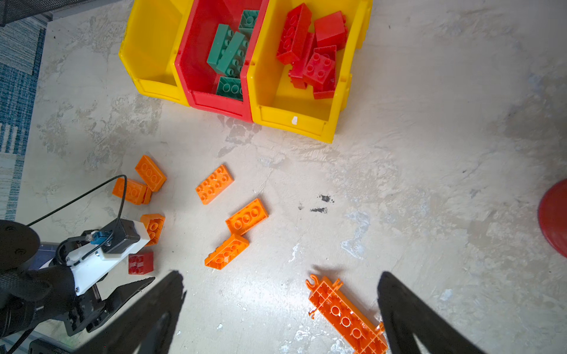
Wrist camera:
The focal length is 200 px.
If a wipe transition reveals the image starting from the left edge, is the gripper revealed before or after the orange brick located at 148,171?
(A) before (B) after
B
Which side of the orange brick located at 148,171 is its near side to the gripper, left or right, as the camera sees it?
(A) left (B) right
B
